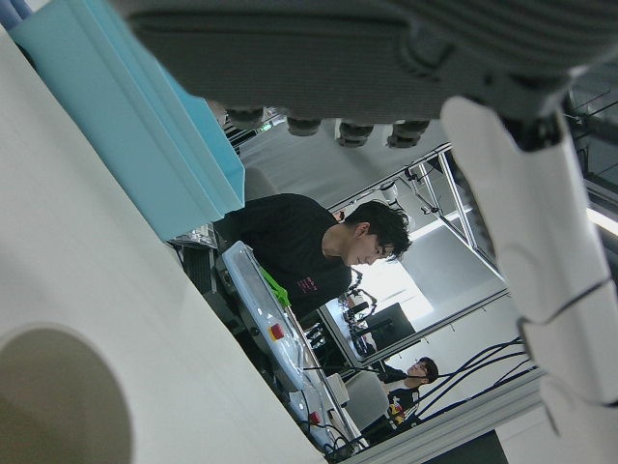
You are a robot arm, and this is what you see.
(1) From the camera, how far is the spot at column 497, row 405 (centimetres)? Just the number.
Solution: 80.2
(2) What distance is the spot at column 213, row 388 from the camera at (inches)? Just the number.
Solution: 21.0
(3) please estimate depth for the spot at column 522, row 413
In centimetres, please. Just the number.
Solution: 78.9
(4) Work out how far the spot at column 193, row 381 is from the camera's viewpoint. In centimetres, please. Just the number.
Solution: 49.5
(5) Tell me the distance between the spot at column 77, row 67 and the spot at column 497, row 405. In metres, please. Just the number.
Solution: 0.839
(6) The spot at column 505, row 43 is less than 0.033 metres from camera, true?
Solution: no
